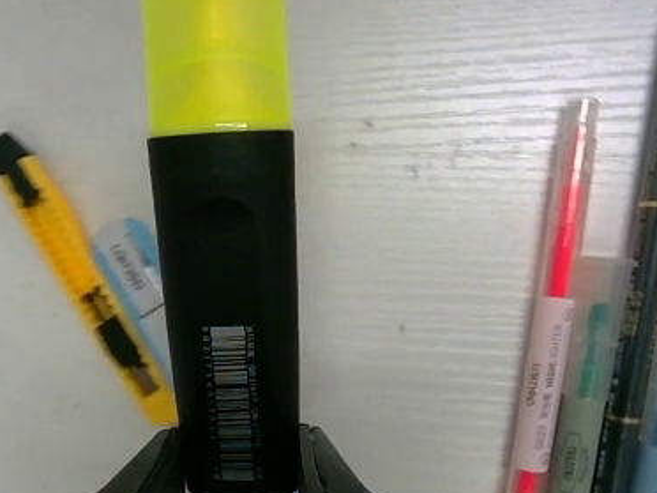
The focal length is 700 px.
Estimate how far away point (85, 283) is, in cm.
21.4
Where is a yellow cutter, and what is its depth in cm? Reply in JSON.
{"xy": [80, 278], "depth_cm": 21.4}
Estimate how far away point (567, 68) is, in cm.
18.6
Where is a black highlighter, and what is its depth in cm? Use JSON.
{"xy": [221, 278], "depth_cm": 12.6}
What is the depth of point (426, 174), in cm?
19.6
